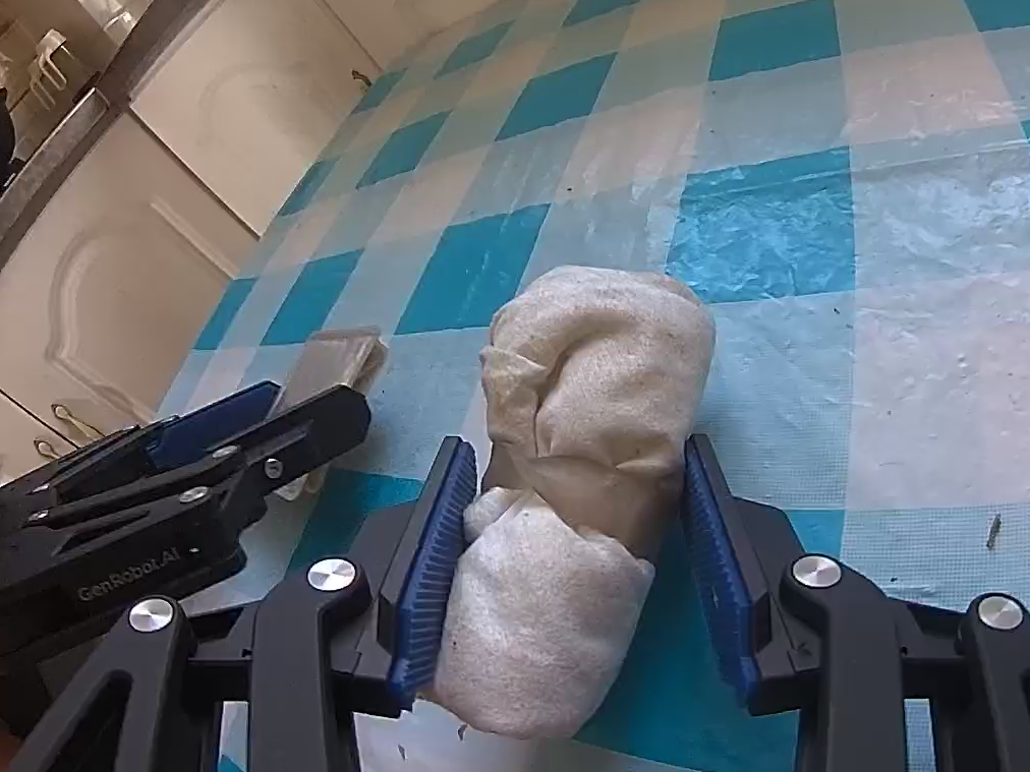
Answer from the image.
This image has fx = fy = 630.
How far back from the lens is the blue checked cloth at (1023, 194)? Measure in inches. 5.3 inches
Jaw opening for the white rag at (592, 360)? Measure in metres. 0.036 metres
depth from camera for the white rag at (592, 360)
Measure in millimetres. 118 millimetres
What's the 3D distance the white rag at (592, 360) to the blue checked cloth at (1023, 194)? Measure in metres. 0.122 metres
